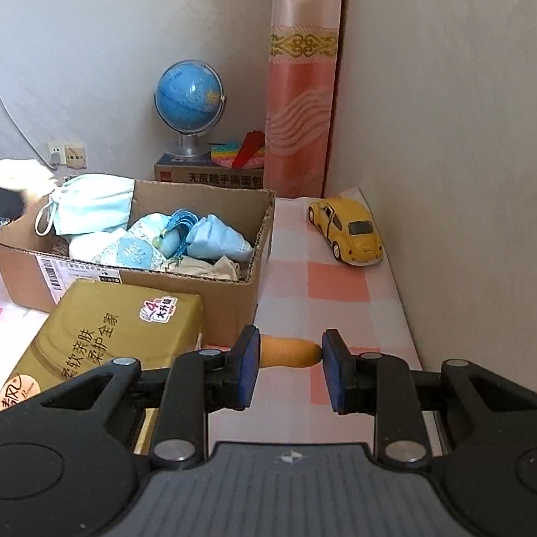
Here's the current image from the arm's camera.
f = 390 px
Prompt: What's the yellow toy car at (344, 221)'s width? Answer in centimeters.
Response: 5.1 cm

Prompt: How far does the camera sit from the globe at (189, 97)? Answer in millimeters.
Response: 1001 mm

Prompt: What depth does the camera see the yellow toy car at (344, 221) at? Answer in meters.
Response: 0.390 m

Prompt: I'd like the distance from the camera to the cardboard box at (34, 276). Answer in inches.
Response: 10.3 in

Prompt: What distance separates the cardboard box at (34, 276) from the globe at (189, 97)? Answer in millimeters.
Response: 861 mm

